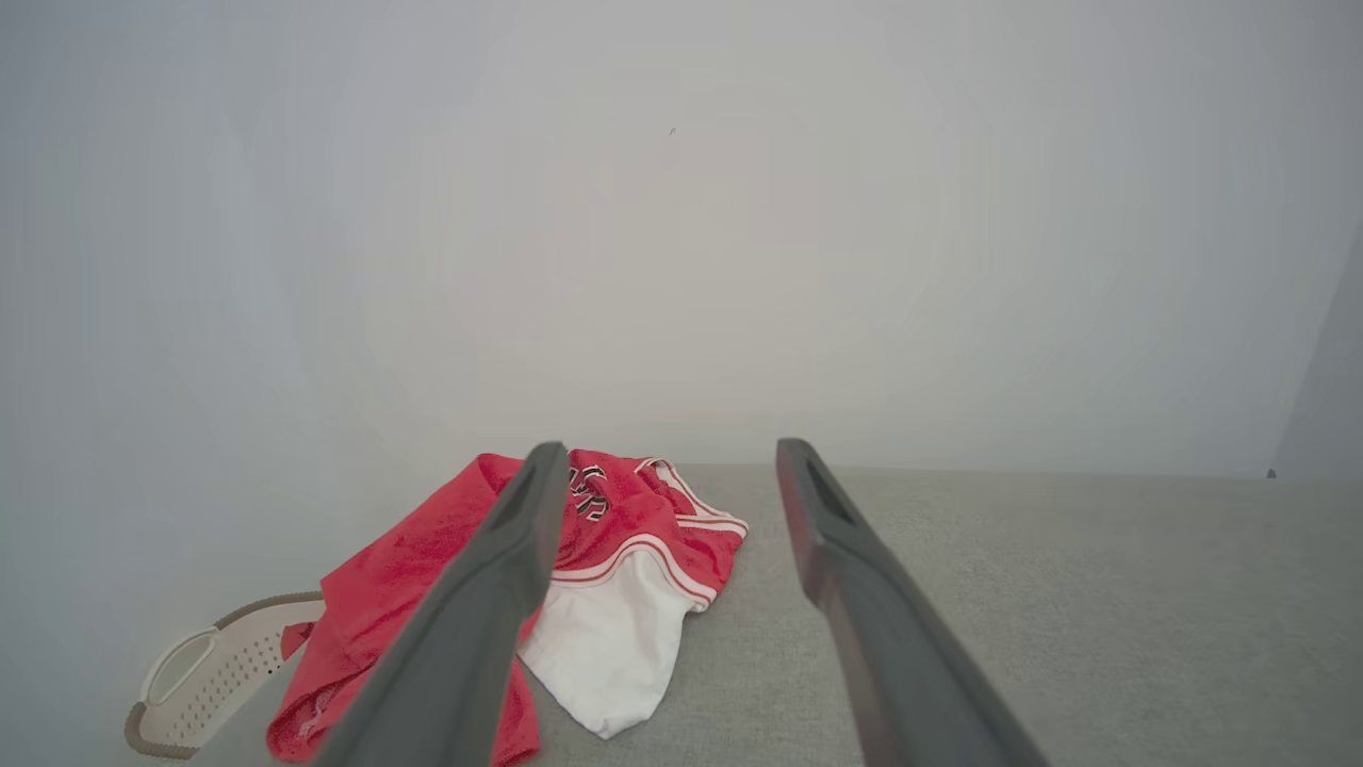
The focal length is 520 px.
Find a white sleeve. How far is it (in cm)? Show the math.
Location: (598, 651)
Endpoints: (552, 694), (670, 583)
Size in pixels = sqrt((670 - 552)^2 + (694 - 583)^2) = 162 px
Actual size ≈ 8.4 cm
Distance = focal length * actual size / size in pixels = 520 * 8.4 / 162 = 27.0 cm
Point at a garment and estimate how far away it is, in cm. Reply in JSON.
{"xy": [631, 512], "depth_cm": 36.0}
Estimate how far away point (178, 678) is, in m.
0.585
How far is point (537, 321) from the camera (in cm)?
63.0
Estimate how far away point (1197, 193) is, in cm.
51.1
